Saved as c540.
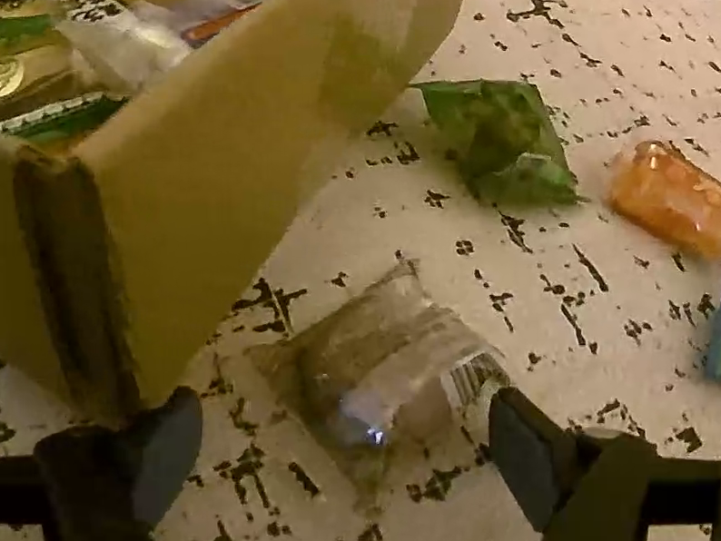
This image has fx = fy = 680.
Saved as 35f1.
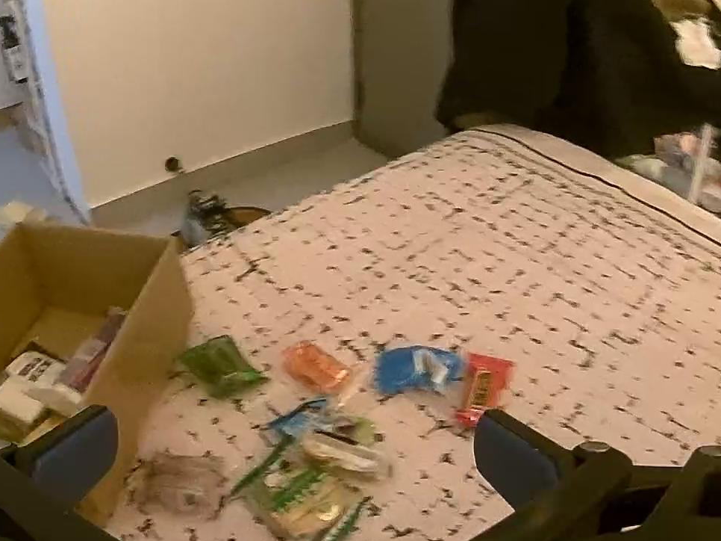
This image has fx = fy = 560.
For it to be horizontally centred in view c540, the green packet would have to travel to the left.
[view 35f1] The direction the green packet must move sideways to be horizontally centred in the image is right.
